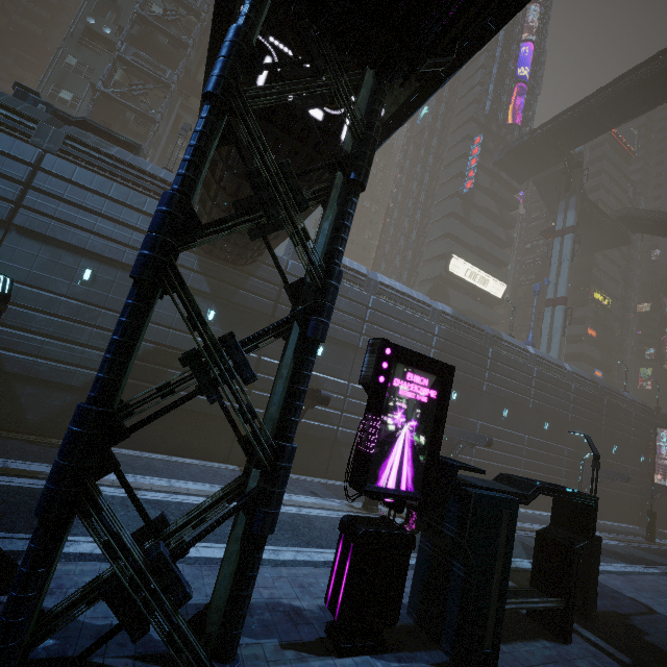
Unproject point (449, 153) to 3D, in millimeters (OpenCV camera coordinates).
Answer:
(16583, -25656, 47594)

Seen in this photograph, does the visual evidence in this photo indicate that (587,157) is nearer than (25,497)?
No

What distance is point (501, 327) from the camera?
193 feet

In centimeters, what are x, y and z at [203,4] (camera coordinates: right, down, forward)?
(-1176, -2981, 3023)

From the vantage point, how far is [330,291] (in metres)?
5.61

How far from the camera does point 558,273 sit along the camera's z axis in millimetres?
39281

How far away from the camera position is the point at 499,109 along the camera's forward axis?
4853 cm

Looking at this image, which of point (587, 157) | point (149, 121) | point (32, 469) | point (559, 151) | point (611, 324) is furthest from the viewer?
point (587, 157)

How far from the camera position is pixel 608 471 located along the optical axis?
2980 centimetres

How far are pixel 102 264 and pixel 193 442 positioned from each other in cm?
967

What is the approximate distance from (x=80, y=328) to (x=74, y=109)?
24239mm

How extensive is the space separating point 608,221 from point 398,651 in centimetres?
6036

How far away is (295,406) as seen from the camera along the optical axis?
17.4ft

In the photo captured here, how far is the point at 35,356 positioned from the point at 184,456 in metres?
7.89

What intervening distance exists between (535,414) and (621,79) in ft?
112

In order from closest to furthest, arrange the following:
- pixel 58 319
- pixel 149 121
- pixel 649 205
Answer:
1. pixel 58 319
2. pixel 149 121
3. pixel 649 205

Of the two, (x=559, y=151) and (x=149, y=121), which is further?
(x=559, y=151)

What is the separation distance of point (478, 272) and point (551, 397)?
18683 mm

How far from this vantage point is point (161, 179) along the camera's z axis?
683 inches

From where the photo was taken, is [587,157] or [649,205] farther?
[649,205]

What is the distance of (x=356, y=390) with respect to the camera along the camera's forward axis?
21.3 metres

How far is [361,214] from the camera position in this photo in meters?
69.6

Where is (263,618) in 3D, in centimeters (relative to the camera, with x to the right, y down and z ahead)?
(-142, 575, 673)
